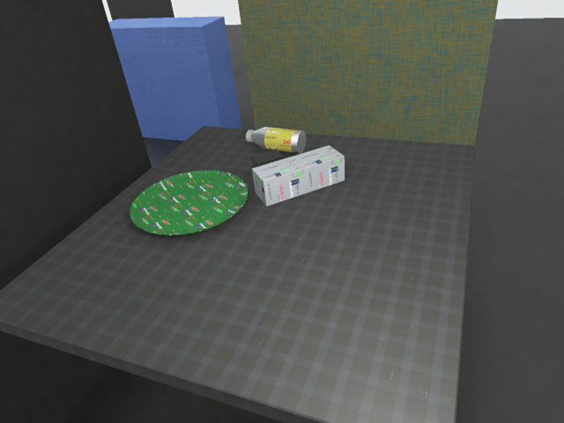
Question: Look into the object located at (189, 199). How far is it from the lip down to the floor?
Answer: 0.6 inches

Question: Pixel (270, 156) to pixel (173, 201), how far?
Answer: 9.4 inches

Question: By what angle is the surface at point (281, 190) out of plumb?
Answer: 0°

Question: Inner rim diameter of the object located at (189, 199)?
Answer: 9.1 inches

